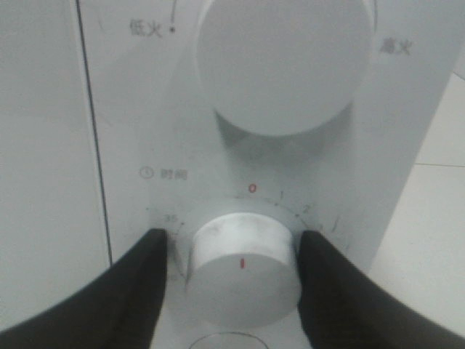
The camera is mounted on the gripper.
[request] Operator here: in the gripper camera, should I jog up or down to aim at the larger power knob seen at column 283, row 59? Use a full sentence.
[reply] To be aimed dead at the larger power knob seen at column 283, row 59, I should move in my camera view up.
